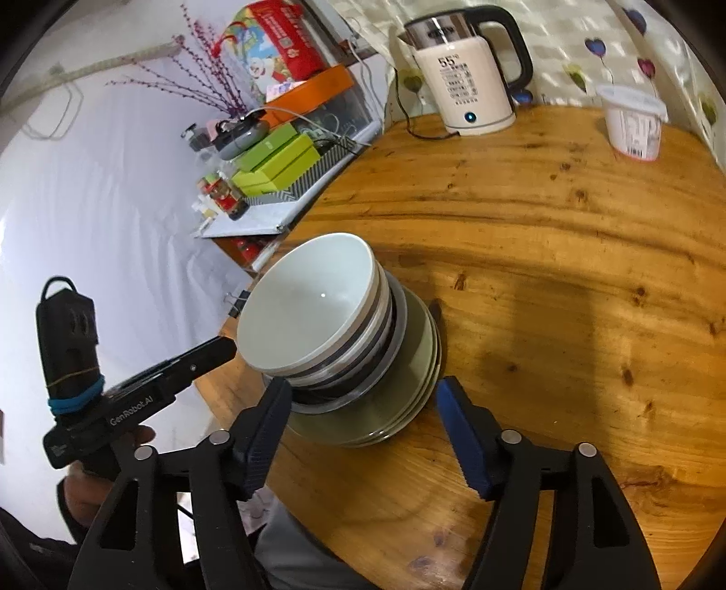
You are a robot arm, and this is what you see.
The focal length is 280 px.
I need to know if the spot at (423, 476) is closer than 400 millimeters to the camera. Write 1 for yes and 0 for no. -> 1
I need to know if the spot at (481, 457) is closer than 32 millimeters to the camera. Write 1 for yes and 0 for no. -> 0
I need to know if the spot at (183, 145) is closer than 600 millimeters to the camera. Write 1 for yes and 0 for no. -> 0
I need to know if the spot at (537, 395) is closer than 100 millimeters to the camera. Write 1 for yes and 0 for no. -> 0
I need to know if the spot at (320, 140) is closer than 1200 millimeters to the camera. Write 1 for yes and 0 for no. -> 1
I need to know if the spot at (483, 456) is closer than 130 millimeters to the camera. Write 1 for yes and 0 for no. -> 1
